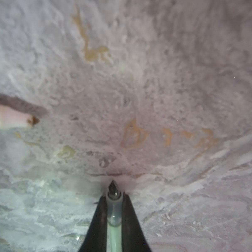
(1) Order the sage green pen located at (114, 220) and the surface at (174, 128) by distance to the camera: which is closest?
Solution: The surface at (174, 128), it seems.
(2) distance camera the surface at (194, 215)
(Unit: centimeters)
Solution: Roughly 14.4cm from the viewpoint.
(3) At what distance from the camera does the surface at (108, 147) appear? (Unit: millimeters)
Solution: Estimated at 72mm.
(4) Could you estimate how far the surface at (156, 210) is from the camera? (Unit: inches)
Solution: 4.8in or so.
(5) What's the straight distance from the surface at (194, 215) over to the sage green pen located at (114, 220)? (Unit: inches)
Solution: Estimated: 3.5in.
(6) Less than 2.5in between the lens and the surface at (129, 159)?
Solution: no
